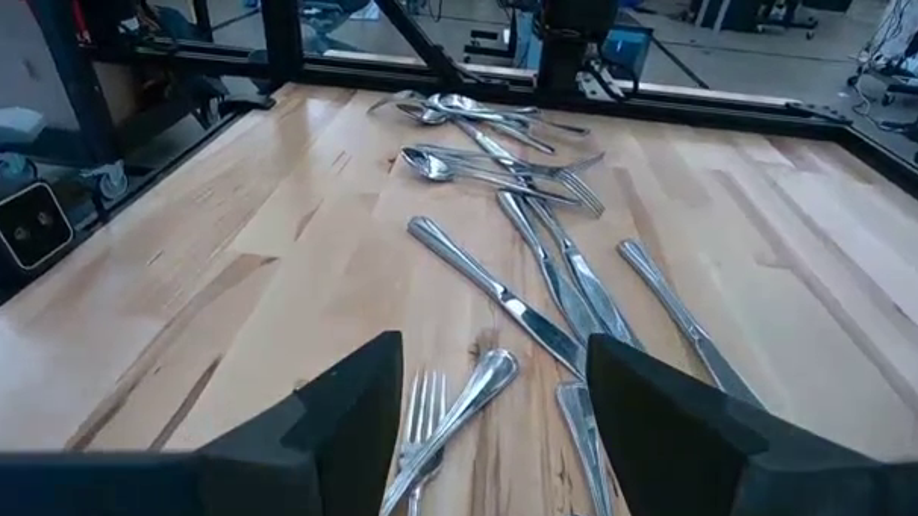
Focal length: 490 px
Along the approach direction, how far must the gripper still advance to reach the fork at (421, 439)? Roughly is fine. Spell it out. nine centimetres
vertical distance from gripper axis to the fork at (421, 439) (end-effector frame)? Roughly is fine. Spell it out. down: ten centimetres
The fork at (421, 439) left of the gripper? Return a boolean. true
